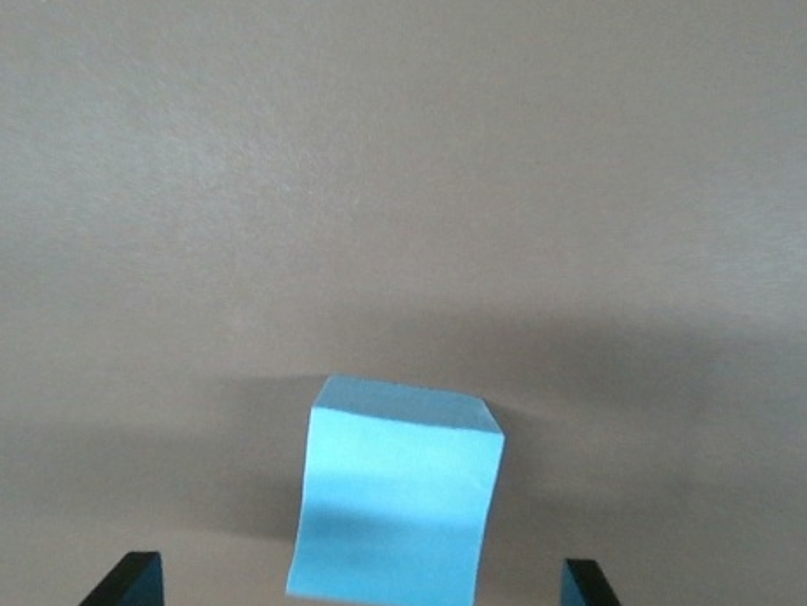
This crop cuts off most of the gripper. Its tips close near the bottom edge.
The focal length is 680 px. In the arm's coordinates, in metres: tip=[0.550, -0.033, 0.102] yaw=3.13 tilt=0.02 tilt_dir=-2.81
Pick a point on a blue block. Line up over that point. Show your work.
Blue block: pixel (402, 456)
Spot straight below the gripper: (370, 525)
Gap right in the picture ≈ 0.011 m
Gap up in the picture ≈ 0.022 m
Picture right, in the arm's axes = (cos(yaw), sin(yaw)) = (cos(3.13), sin(3.13)) = (-1.000, 0.012)
Picture up, in the arm's axes = (-sin(yaw), cos(yaw)) = (-0.012, -1.000)
Move = gap right × picture right + gap up × picture up = 0.011 × (-1.000, 0.012) + 0.022 × (-0.012, -1.000) = (-0.011, -0.022) m
Goal = tip + move = (0.550, -0.033) + (-0.011, -0.022) = (0.539, -0.055) m
Length of the move = √((-0.011)² + (-0.022)²) = 0.025 m
Lined up before the move (within 0.02 m)? 0.025 ≥ 0.02, so no
